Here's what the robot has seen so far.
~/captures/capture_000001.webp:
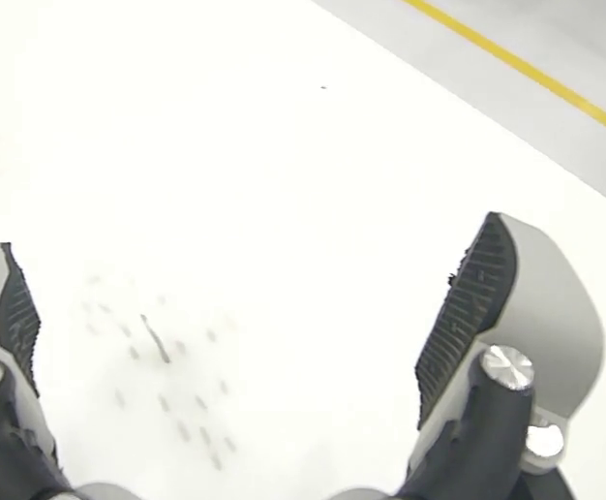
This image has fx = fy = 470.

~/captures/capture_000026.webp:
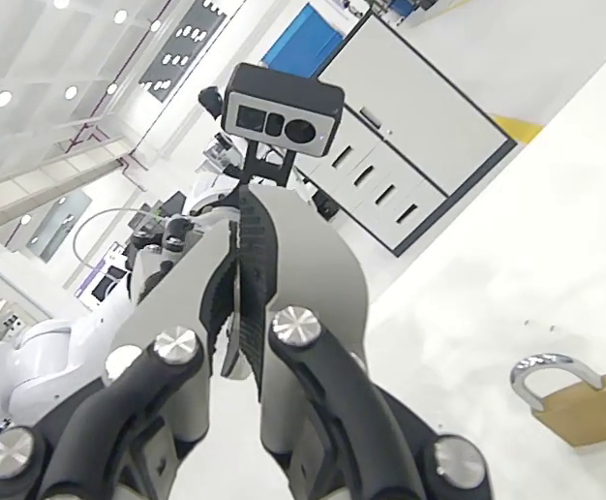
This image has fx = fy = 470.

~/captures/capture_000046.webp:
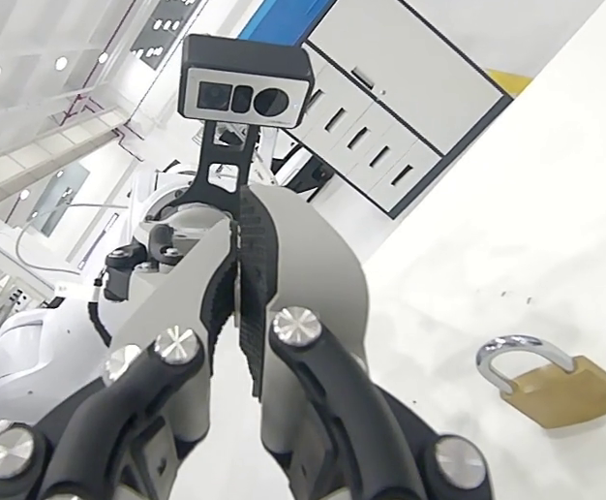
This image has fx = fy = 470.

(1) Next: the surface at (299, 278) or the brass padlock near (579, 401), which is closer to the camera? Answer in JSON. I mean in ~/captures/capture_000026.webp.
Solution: {"estimate": "surface at (299, 278)"}
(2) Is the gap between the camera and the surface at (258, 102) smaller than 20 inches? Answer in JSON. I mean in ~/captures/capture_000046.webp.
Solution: {"estimate": true}
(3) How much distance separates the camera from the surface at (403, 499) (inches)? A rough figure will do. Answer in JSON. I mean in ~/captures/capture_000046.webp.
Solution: {"estimate_in": 3}
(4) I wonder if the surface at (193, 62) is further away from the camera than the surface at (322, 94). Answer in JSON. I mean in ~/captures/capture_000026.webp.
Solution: {"estimate": true}
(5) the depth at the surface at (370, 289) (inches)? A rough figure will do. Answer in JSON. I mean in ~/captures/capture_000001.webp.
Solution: {"estimate_in": 11}
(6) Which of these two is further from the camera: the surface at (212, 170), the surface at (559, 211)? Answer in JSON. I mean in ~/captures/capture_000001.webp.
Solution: {"estimate": "surface at (559, 211)"}
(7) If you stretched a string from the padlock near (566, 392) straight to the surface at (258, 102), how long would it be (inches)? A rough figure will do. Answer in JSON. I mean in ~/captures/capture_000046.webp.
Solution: {"estimate_in": 8}
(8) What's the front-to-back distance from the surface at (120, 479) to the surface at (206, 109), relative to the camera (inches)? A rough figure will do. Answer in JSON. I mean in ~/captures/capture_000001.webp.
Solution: {"estimate_in": 5}
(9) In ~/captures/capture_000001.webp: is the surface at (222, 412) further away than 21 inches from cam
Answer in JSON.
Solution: {"estimate": false}
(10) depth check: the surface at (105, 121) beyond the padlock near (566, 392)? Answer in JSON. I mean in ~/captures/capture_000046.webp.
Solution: {"estimate": true}
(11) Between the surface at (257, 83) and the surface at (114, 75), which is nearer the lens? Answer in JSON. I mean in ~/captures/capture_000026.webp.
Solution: {"estimate": "surface at (257, 83)"}
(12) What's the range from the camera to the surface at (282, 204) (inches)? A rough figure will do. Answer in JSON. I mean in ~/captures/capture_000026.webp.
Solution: {"estimate_in": 4}
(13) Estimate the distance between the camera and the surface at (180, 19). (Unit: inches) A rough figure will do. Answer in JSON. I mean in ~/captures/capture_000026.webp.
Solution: {"estimate_in": 221}
